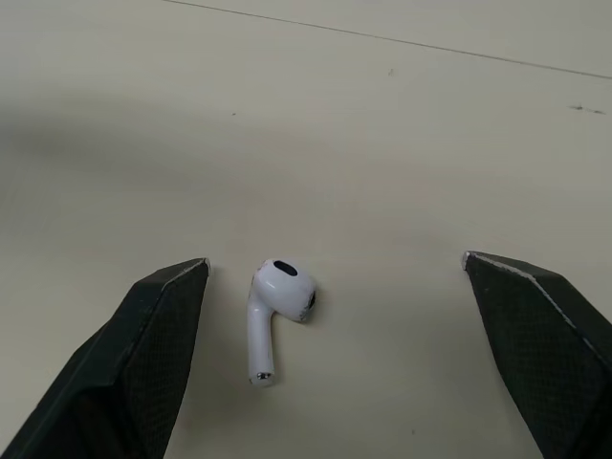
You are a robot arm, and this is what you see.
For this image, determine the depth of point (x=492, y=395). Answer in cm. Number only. 8.3
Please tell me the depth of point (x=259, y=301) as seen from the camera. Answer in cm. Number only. 9.5
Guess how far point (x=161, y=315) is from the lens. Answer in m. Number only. 0.069
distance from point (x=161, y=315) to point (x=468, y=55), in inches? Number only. 6.3
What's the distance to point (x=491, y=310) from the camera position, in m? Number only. 0.087
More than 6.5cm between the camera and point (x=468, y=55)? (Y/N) Y
